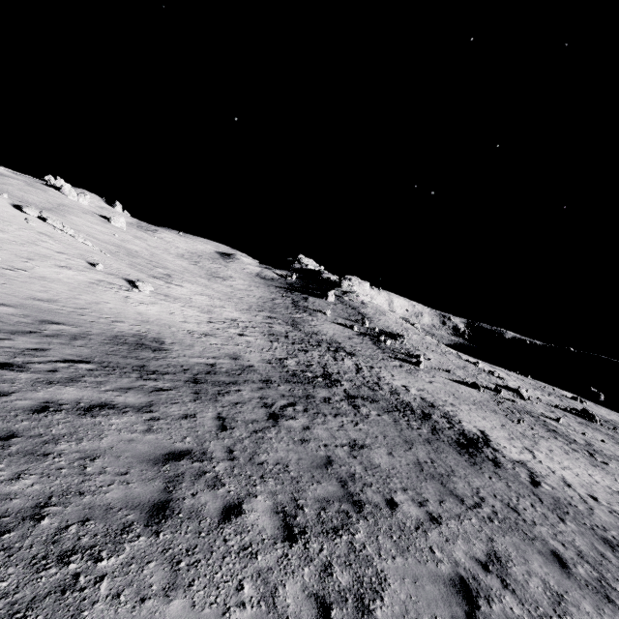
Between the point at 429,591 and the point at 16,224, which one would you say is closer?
the point at 429,591

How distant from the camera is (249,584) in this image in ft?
13.0

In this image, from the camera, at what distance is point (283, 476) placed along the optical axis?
7141 mm

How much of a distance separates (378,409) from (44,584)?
1629 cm

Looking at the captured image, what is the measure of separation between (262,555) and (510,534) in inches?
276

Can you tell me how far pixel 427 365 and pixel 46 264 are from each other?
151 feet

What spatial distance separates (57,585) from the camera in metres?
3.20

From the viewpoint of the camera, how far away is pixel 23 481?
4504 mm

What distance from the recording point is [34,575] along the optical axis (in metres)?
3.22

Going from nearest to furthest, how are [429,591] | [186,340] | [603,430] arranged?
[429,591] < [186,340] < [603,430]

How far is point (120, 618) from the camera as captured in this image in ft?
10.1

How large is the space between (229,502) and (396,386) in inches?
916

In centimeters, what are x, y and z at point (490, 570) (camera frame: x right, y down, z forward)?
(358, 515, 611)

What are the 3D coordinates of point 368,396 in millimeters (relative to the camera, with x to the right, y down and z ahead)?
(3888, 5751, 20562)

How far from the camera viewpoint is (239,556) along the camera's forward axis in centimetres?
437

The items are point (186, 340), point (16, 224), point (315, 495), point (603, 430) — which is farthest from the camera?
point (603, 430)

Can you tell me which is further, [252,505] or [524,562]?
[524,562]

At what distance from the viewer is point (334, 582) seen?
14.9ft

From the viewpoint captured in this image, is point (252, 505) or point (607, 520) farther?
point (607, 520)

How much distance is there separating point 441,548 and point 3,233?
29.8 metres

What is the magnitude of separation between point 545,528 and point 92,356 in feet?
51.3

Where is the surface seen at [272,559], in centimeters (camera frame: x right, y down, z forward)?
(-55, 367, 454)

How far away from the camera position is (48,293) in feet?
55.4
